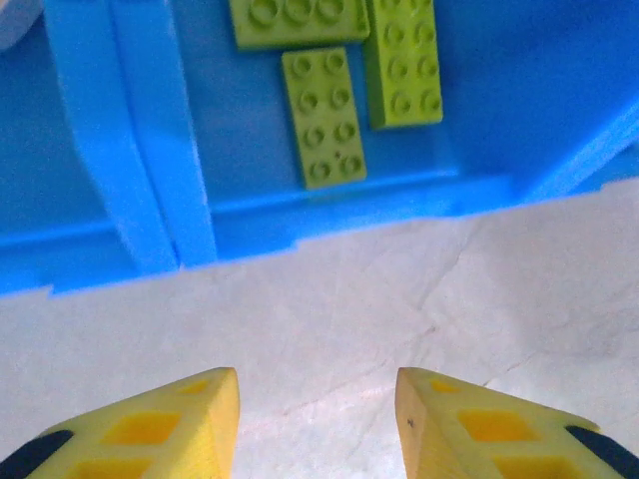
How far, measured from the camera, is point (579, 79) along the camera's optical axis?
13.3cm

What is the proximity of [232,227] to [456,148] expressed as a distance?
126 mm

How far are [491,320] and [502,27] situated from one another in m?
0.163

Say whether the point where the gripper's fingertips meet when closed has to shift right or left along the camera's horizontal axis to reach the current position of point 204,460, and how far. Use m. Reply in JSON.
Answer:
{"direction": "left", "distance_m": 0.019}

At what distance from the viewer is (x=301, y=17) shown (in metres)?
0.176

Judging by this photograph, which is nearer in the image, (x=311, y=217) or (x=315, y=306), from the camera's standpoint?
(x=311, y=217)

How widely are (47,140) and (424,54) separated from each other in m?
0.176

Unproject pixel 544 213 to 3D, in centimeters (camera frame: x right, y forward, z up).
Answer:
(14.6, 24.6, 1.8)

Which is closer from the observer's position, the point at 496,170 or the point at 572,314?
the point at 496,170

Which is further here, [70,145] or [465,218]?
[465,218]

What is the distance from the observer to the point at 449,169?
8.14 inches

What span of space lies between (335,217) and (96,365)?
13.1cm

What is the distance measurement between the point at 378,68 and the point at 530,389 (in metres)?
0.223

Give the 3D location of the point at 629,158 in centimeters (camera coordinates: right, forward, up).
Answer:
(15.6, 19.1, 4.1)

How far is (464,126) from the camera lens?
19.1cm

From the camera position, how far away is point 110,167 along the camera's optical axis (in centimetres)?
8.0

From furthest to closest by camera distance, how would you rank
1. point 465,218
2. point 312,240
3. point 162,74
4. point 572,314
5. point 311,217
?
point 572,314 → point 465,218 → point 312,240 → point 311,217 → point 162,74

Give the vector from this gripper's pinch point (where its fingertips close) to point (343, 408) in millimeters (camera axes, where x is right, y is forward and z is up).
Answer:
(16, 125, -58)

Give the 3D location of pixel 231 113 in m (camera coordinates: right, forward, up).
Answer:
(-0.039, 0.184, 0.060)

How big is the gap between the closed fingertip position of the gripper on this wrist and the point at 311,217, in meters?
0.069

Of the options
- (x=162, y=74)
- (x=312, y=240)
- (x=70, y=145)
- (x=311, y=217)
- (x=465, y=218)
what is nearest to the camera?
(x=162, y=74)

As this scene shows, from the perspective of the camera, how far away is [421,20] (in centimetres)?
18.9

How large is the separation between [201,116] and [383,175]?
0.314ft

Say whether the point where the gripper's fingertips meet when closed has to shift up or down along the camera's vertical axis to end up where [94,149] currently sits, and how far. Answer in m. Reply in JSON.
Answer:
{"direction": "up", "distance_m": 0.053}

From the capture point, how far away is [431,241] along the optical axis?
0.736 feet

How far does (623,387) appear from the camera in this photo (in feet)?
0.916

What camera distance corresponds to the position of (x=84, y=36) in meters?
0.071
